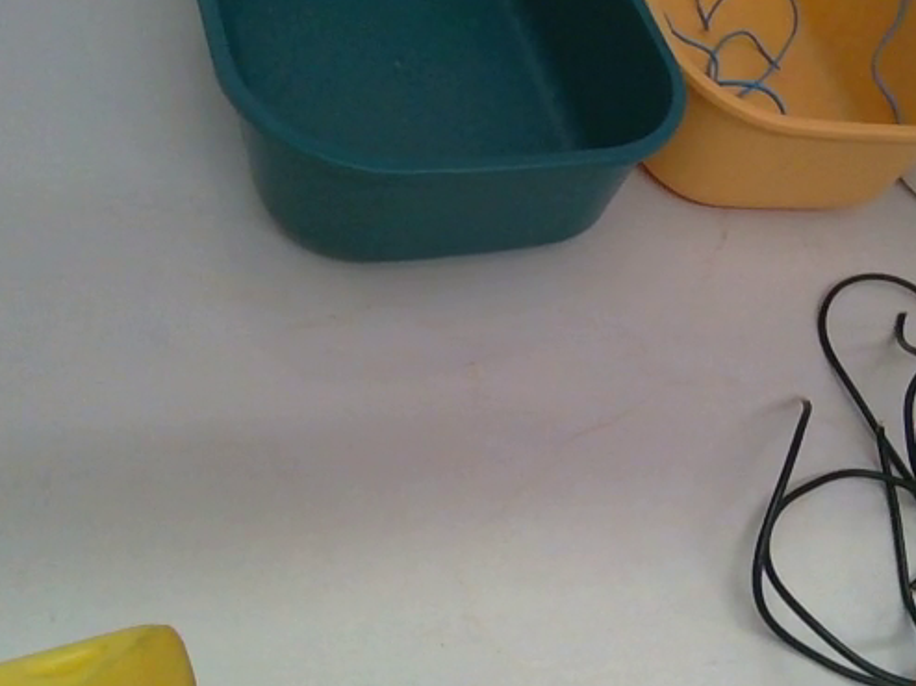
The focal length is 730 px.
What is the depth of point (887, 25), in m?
0.375
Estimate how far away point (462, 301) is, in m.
0.277
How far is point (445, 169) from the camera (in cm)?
22.0
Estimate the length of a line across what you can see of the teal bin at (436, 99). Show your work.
Physical size ≈ 15.2 cm
Edge pixels: (232, 102), (681, 102)
Apparent size = 681 − 232 = 449 px
